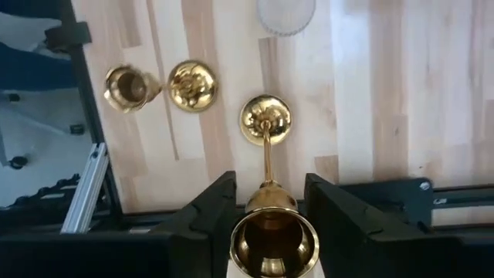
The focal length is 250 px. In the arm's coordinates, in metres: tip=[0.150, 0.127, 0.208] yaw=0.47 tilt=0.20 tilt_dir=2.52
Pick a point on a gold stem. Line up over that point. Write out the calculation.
Gold stem: pixel (265, 124)
Spot straight below the gripper: (271, 182)
Offset right in the image ≈ -0.008 m
Offset up in the image ≈ 0.000 m
Image right, in the arm's axes = (cos(yaw), sin(yaw)) = (cos(0.47), sin(0.47)) = (0.892, 0.453)
Image up, in the arm's axes = (-sin(yaw), cos(yaw)) = (-0.453, 0.892)
Move = offset right × image right + offset up × image up = -0.008 × (0.892, 0.453) + 0.000 × (-0.453, 0.892) = (-0.007, -0.004) m
Goal = tip + move = (0.150, 0.127) + (-0.007, -0.004) = (0.143, 0.123) m
Length of the move = √((-0.007)² + (-0.004)²) = 0.008 m
Lined up to begin with (within 0.02 m)? 0.008 < 0.02, so yes
